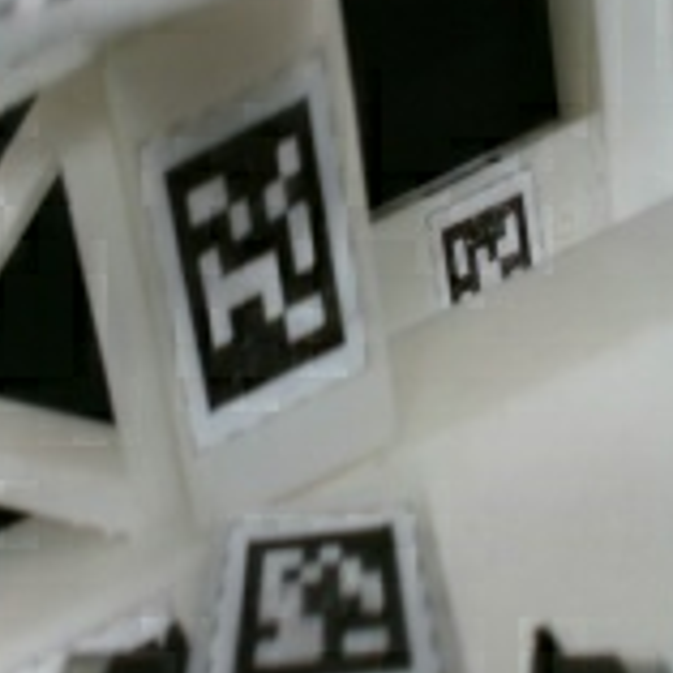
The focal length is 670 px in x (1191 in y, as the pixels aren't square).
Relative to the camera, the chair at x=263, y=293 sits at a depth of 9.3 centimeters.
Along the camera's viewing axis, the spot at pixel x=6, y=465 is 10.3 centimeters out.
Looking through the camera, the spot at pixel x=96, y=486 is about 10.5 centimeters away.
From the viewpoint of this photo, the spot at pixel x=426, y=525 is 9.8 centimeters away.
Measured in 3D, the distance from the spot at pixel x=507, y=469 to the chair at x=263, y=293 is 3.8 centimeters.
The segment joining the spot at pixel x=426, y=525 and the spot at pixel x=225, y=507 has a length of 2.9 centimeters.
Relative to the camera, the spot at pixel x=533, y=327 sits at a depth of 10.9 centimeters.
